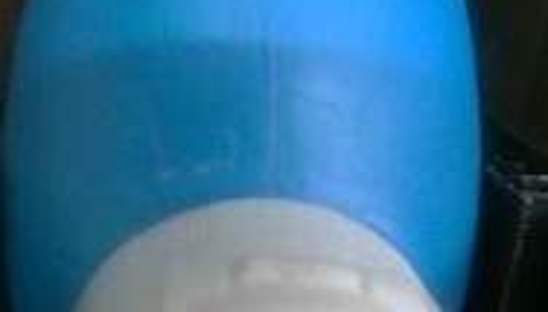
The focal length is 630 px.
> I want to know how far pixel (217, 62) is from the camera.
0.071 m
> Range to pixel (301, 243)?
0.066 m
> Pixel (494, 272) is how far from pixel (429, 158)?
0.018 m
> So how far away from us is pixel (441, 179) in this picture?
0.081 m
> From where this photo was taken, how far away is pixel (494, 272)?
0.088 m
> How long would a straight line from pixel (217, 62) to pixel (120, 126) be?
0.013 m
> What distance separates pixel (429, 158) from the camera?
0.080 m
